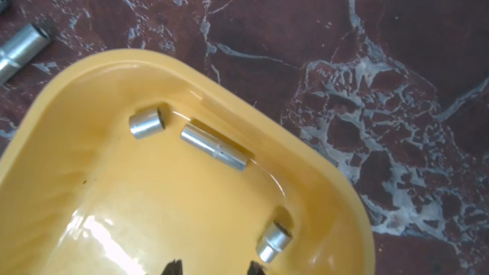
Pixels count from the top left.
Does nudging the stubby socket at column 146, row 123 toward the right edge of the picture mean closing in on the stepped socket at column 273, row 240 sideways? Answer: Yes
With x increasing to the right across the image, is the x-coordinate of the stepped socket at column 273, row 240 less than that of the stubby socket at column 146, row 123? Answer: No
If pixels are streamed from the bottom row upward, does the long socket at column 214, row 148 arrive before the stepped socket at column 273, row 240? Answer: No
